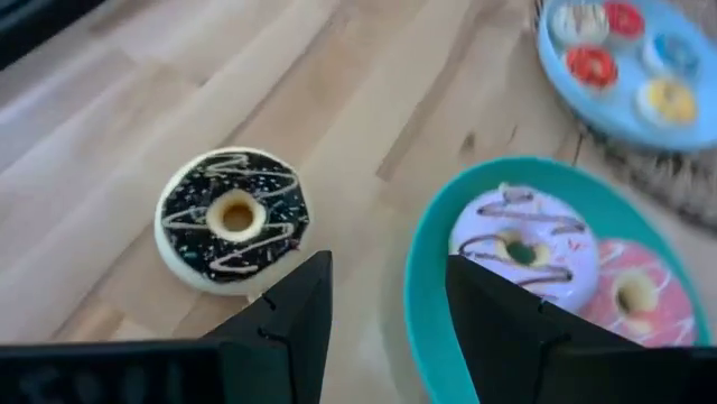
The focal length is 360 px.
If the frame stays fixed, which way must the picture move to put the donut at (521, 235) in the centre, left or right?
left
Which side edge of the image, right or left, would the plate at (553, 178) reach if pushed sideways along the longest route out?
left
